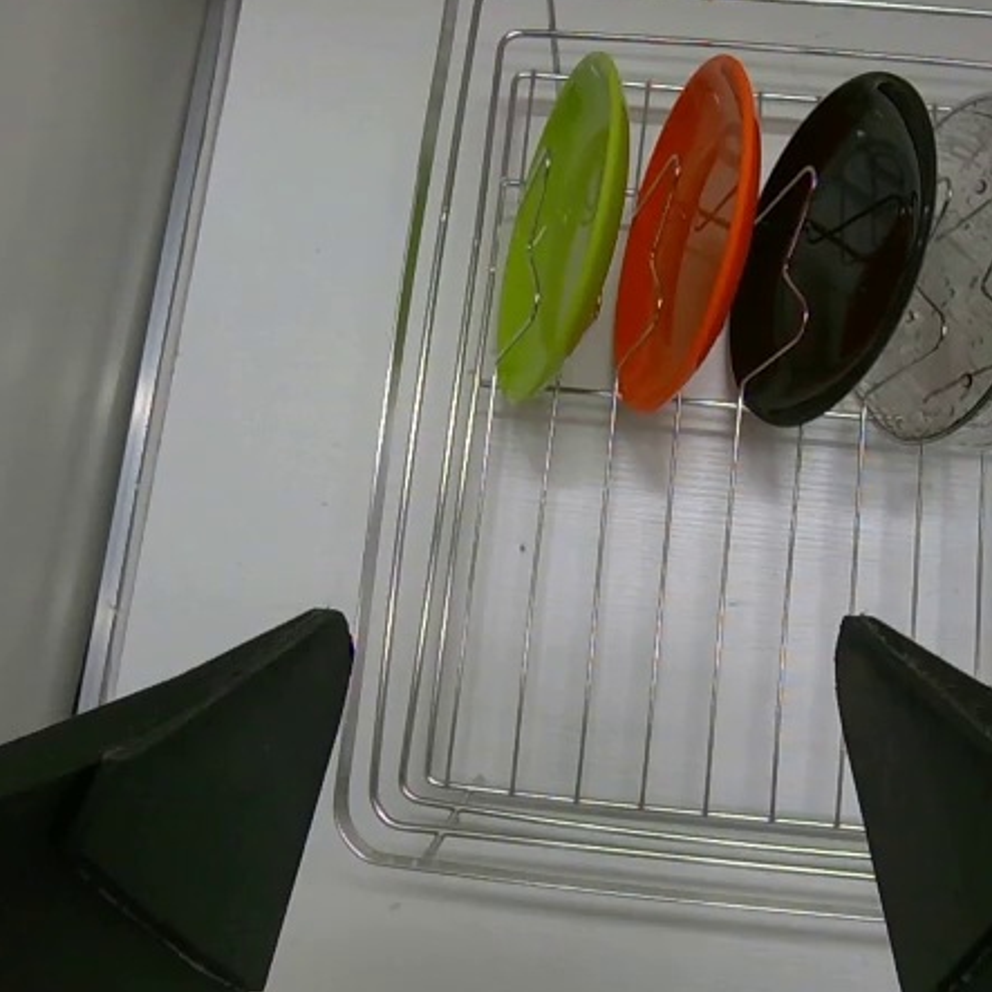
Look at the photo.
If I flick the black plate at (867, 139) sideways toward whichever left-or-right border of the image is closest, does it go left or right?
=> Right
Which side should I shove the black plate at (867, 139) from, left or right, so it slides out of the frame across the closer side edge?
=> Left
